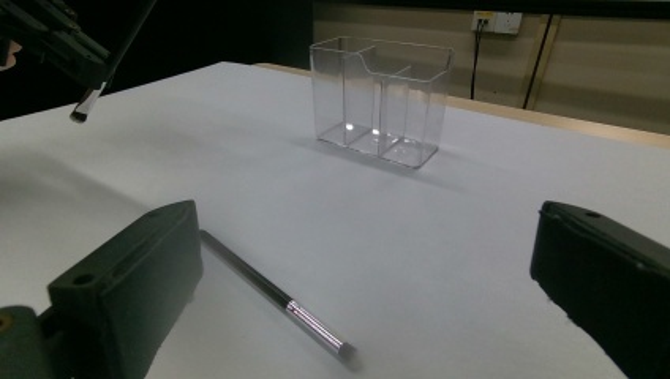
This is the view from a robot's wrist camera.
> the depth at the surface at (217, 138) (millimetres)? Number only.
399
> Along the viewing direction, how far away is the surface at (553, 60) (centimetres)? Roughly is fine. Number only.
125
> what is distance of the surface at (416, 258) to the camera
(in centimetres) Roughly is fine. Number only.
23
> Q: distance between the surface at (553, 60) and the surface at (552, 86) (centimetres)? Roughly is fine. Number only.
9
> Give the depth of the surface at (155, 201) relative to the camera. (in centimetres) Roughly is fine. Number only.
30
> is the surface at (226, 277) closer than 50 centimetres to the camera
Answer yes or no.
yes
